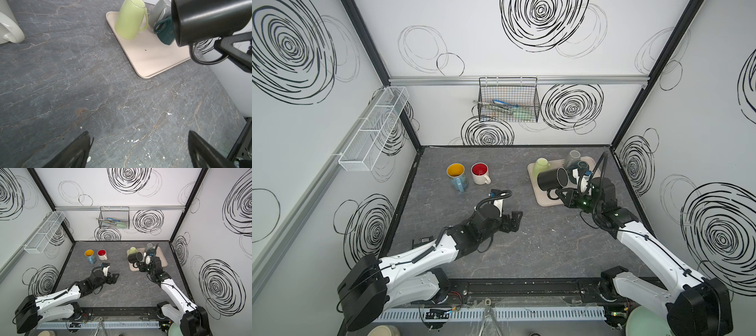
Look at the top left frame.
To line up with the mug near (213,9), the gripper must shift right.
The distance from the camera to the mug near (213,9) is 15 cm.
